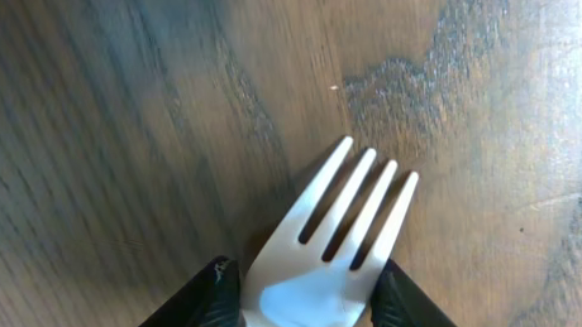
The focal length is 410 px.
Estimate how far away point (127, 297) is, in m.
0.11
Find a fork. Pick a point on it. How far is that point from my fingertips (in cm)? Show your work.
Where the fingertips would meet: at (300, 292), depth ≈ 9.5 cm
Fork: at (303, 293), depth ≈ 9.0 cm
Forward = object depth - fingertip depth = 9.0 - 9.5 = -0.5 cm
Right of the fingertips ≈ 0.1 cm
Down from the fingertips ≈ -0.2 cm
Distance = √(forward² + right² + down²) = √((-0.5)² + 0.1² + (-0.2)²) = 0.5 cm
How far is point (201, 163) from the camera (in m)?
0.09
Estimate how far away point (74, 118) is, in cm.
9.4
